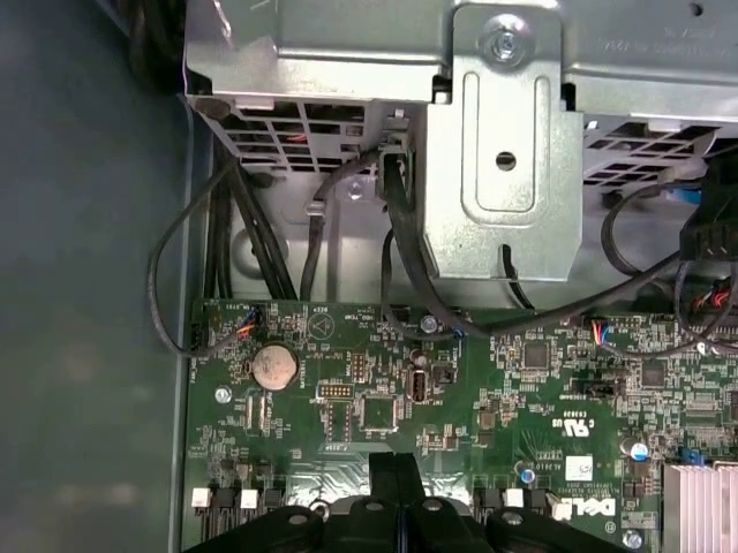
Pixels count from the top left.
Roughly how far is point (562,101) from the metal drive cage @ (497,137) in the actual scene?
I get 1.0 inches.
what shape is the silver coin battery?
round
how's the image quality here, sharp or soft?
a bit soft and grainy
Point (269,454) vs point (105,153): is the first one nearer the camera?
No
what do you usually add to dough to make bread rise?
yeast
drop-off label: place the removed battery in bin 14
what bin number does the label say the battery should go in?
it should go in bin 14.
How far into the scene is point (224,339), counting from the camera?
I'd say 7.7 inches.
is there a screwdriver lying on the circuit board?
no, there's no screwdriver on the board.
